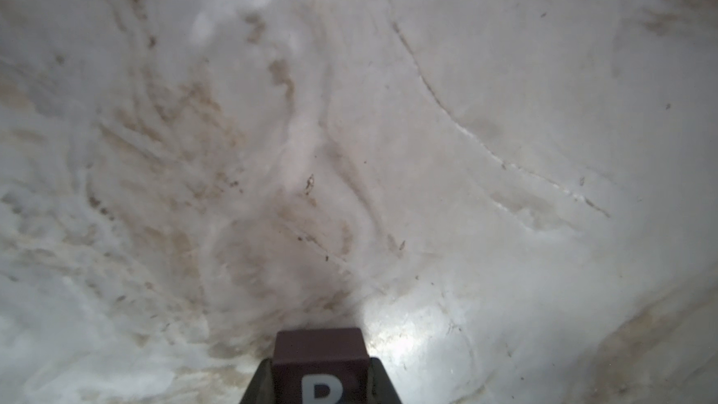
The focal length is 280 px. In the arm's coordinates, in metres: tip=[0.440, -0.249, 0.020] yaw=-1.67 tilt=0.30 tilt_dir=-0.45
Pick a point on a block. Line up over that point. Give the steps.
Block: at (319, 359)
Spot straight below the gripper: (324, 372)
Error right in the picture ≈ -0.002 m
Error up in the picture ≈ 0.011 m
Picture right, in the arm's axes = (cos(yaw), sin(yaw)) = (cos(-1.67), sin(-1.67)) = (-0.099, -0.995)
Picture up, in the arm's axes = (-sin(yaw), cos(yaw)) = (0.995, -0.099)
Move = error right · picture right + error up · picture up = -0.002 · (-0.099, -0.995) + 0.011 · (0.995, -0.099) = (0.011, 0.001) m
New position = tip + move = (0.440, -0.249) + (0.011, 0.001) = (0.451, -0.248) m
Length of the move = √(0.011² + 0.001²) = 0.011 m
Lined up to begin with (within 0.02 m)? 0.011 < 0.02, so yes
